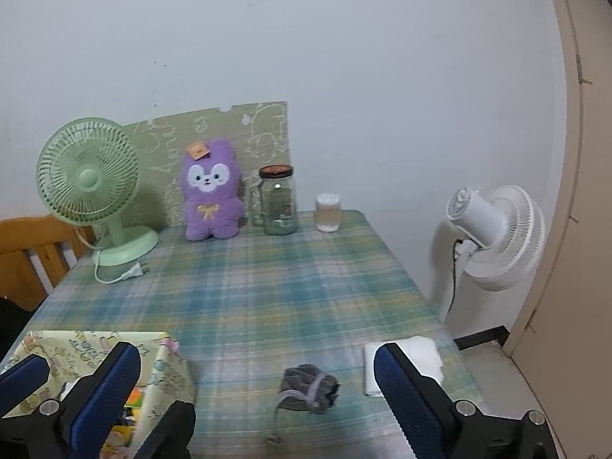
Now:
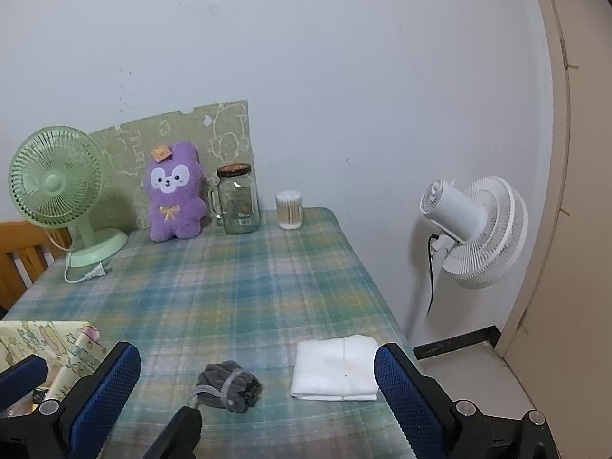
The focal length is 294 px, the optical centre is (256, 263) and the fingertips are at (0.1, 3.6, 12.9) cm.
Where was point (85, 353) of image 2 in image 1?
[168, 367]
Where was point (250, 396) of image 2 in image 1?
[334, 397]
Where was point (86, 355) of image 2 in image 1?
[169, 369]
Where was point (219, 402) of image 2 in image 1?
[304, 406]
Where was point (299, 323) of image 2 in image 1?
[358, 325]
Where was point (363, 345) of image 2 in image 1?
[424, 345]
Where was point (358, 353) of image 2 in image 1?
[422, 353]
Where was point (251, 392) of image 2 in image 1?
[335, 393]
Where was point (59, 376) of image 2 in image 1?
[148, 394]
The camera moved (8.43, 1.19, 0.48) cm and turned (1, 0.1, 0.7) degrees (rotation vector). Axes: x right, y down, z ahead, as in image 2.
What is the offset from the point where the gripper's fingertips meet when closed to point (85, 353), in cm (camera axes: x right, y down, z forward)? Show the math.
Match in image 1: (168, 367)
Lens distortion: too large to triangulate
Estimated depth ~ 23.6 cm
Right of the camera ~ -16.3 cm
Down from the camera ~ 8.6 cm
Offset = (right, down, depth) - fingertips = (-16.3, 8.6, 23.6) - (0.1, 3.6, 12.9) = (-16.4, 5.0, 10.7) cm
Between the fingers? no
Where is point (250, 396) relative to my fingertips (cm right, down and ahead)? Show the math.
Match in image 1: (334, 397)
Lens distortion: too large to triangulate
Estimated depth ~ 25.6 cm
Right of the camera ~ -0.5 cm
Down from the camera ~ 12.5 cm
Offset = (right, down, depth) - fingertips = (-0.5, 12.5, 25.6) - (0.1, 3.6, 12.9) = (-0.6, 8.9, 12.7) cm
Between the fingers? no
